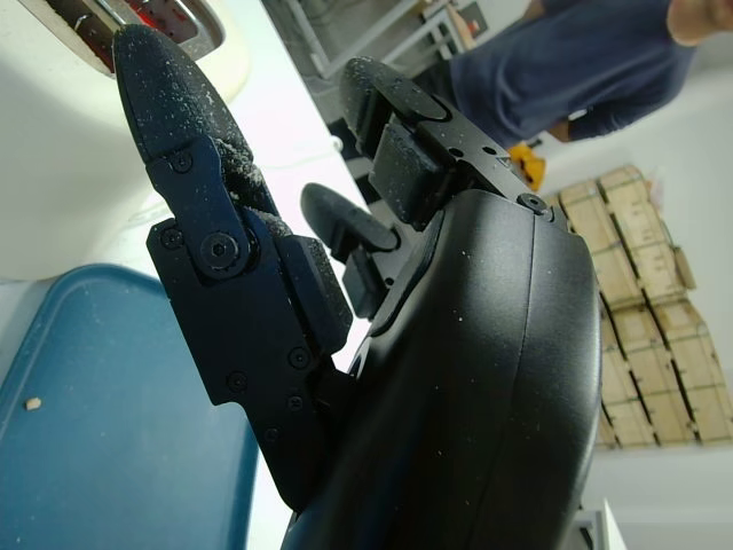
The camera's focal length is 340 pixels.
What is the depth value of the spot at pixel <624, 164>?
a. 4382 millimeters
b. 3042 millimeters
b.
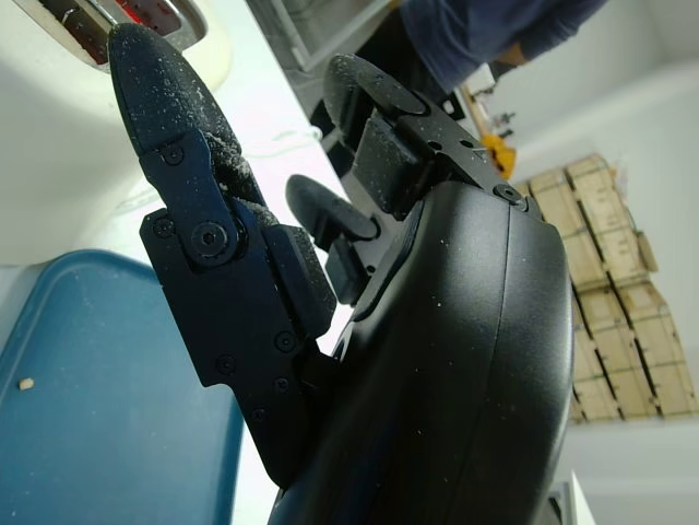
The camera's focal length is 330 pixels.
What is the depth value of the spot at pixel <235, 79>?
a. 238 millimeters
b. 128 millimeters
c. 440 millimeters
c.
